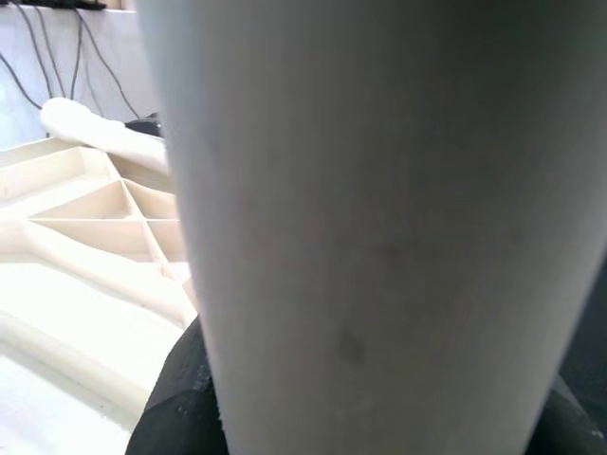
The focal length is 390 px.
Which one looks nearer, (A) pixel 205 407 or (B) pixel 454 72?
(B) pixel 454 72

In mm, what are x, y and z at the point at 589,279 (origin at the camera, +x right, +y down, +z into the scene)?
(42, 8, 56)

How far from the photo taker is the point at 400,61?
3.7cm

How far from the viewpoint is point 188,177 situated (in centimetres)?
5.3

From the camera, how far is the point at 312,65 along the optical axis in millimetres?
39

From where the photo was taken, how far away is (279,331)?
52 millimetres

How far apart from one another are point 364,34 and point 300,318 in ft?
0.111

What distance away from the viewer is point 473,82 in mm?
37

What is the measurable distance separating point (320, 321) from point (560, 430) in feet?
0.143

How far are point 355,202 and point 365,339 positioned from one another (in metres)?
0.018

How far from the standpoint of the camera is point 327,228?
4.5cm

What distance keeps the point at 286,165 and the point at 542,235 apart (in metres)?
0.031

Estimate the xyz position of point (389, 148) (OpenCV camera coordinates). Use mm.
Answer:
(9, -8, 40)

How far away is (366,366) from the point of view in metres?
0.050

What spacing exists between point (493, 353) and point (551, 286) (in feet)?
0.037

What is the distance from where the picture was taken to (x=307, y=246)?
4.6cm

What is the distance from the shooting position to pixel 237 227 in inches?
1.96

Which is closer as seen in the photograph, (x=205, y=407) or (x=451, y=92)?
(x=451, y=92)

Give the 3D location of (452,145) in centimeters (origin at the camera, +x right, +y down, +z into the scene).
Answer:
(1.5, -0.8, 3.9)
